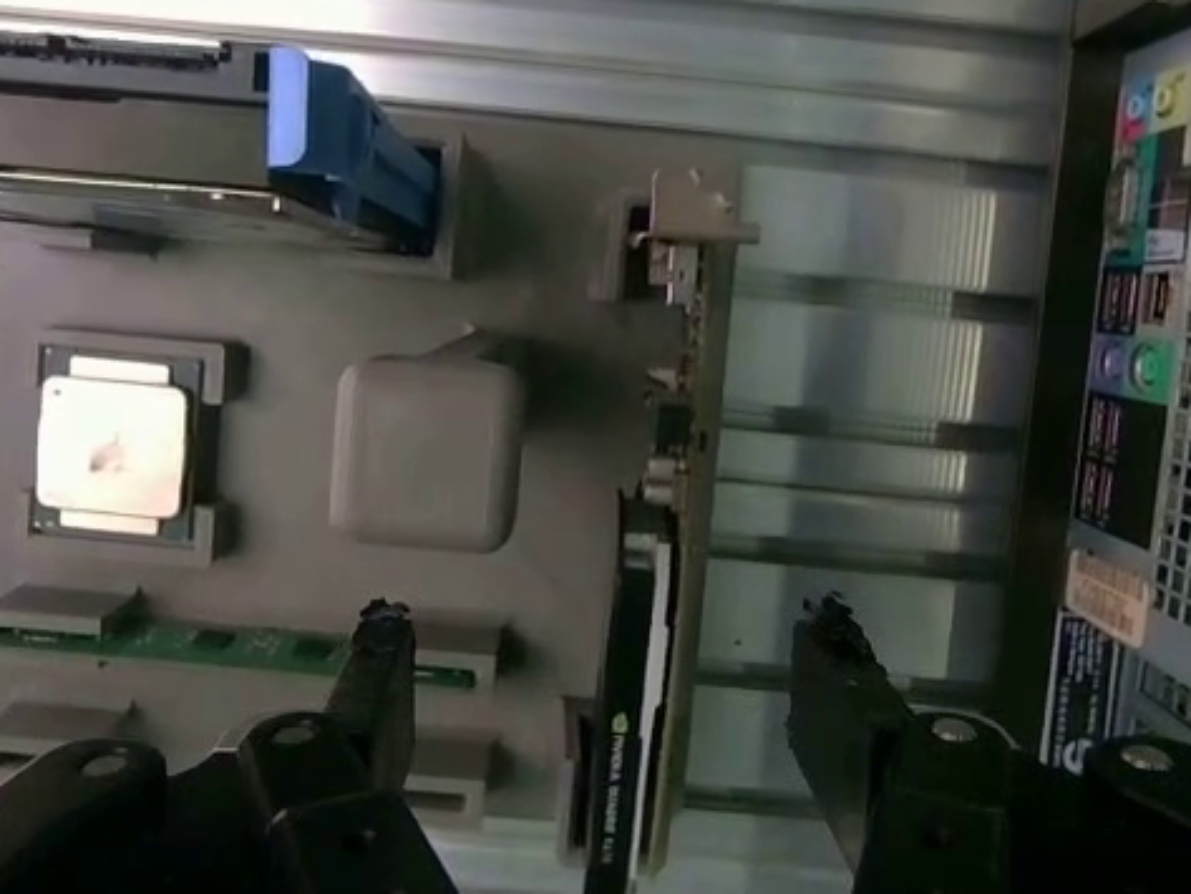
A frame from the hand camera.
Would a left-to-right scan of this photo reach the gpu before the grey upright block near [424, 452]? no
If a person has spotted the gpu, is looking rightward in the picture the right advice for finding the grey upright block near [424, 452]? no
